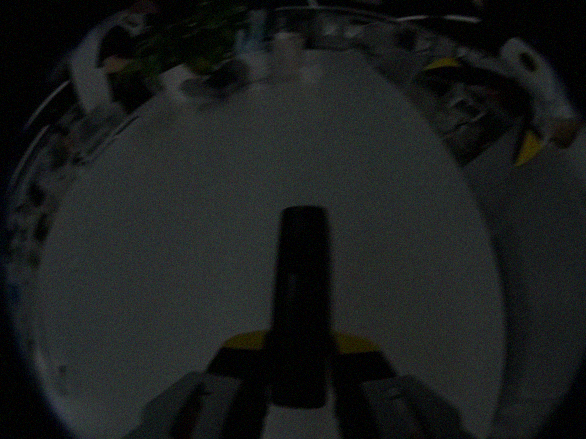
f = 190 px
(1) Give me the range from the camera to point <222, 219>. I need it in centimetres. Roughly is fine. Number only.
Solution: 17
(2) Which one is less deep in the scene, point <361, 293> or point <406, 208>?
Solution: point <361, 293>
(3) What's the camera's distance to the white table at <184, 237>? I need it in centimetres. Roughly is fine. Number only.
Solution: 16
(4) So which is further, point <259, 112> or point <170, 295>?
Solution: point <259, 112>
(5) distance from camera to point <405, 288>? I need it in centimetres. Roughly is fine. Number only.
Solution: 14
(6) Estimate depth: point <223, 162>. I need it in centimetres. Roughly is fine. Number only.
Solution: 22
